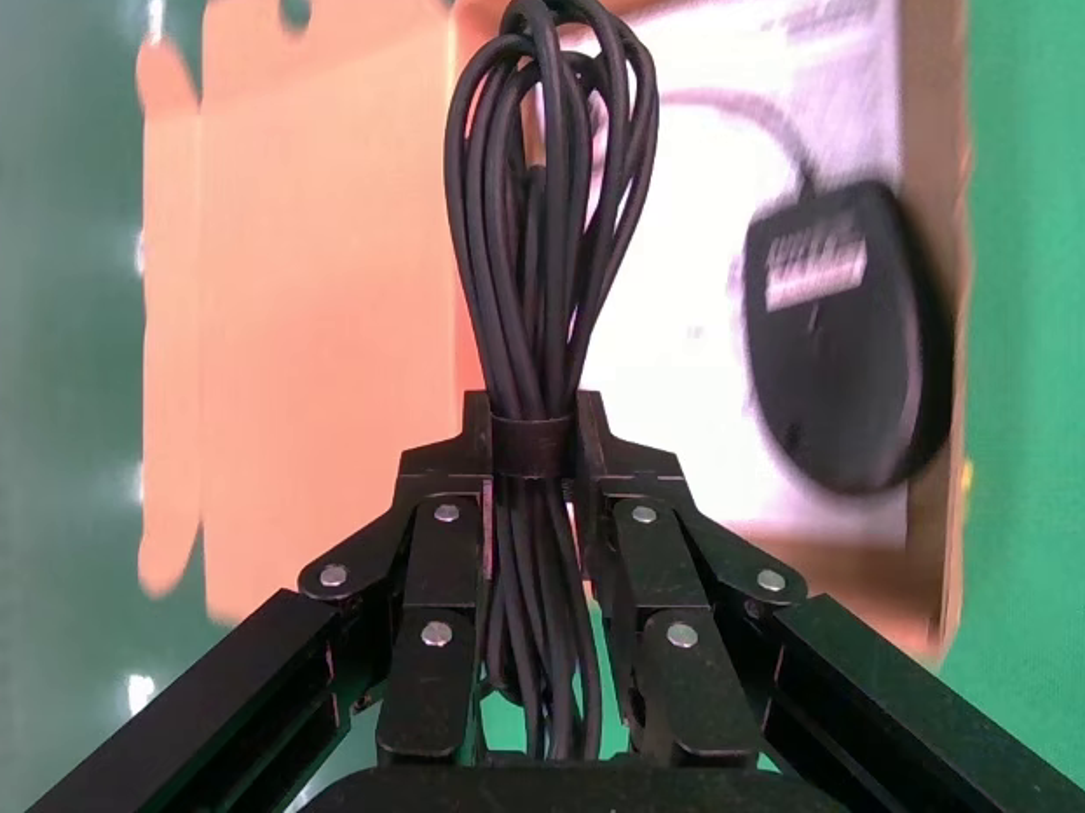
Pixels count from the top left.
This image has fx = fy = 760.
Okay, and how long is the mouse near (x=846, y=332), in meters? Answer in JSON. -> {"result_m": 0.100}
What's the z-distance of the mouse near (x=846, y=332) from the camera, in meters? Answer in JSON. -> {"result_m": 0.242}
